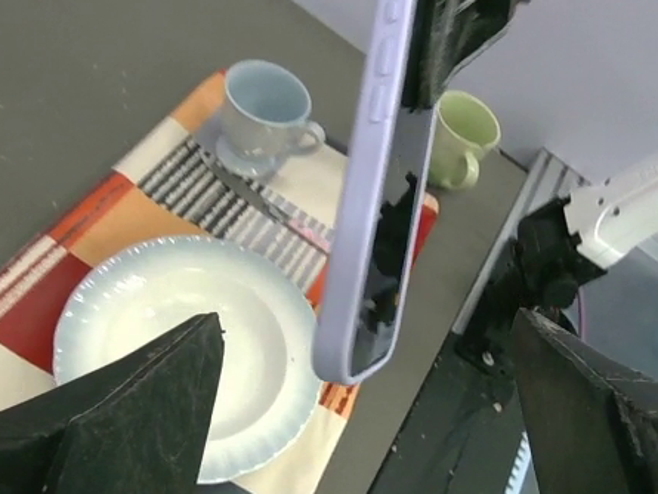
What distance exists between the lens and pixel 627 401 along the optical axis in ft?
0.275

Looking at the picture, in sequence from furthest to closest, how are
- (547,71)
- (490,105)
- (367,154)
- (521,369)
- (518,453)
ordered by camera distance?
(490,105)
(547,71)
(518,453)
(367,154)
(521,369)

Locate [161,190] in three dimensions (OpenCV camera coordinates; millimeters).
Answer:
(-162, -55, 572)

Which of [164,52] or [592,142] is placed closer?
[164,52]

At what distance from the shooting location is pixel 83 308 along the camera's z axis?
17.85 inches

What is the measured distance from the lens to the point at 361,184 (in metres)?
0.170

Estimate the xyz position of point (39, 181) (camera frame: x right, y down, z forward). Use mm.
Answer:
(-263, -60, 538)

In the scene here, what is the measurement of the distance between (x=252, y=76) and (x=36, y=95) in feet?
0.706

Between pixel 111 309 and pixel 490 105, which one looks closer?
pixel 111 309

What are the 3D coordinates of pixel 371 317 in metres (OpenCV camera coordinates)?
(0.014, 0.022, 0.182)

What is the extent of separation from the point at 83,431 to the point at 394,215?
0.402 feet

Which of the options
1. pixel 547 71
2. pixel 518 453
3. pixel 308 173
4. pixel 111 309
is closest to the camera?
pixel 111 309

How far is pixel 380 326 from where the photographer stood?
7.52 inches

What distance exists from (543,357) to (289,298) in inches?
16.12

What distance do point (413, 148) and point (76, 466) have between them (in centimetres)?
14.9

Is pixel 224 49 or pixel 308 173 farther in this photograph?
pixel 224 49

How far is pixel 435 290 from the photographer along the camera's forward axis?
63.4cm

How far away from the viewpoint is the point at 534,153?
0.864 metres

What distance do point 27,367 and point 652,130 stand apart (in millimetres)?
780

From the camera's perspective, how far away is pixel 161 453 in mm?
107

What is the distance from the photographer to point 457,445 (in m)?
0.537

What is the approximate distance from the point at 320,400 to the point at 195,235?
0.182m

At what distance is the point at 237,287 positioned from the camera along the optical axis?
0.520 meters
